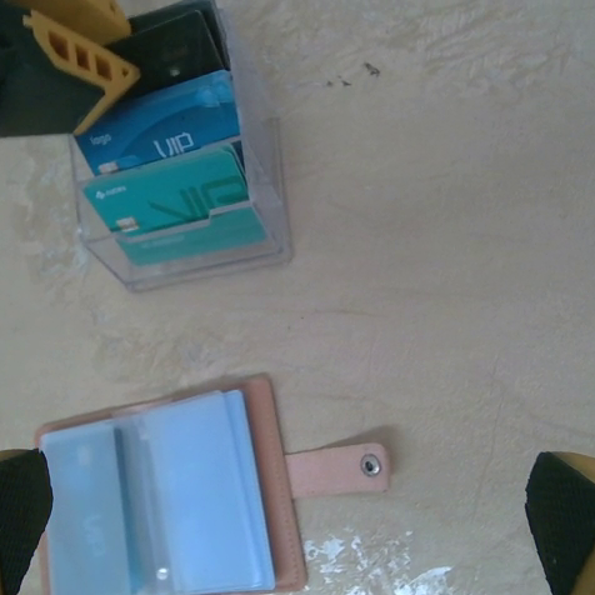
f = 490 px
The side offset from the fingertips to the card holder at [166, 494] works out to 6 centimeters to the left.
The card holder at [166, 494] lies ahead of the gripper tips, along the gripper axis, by 12 centimeters.
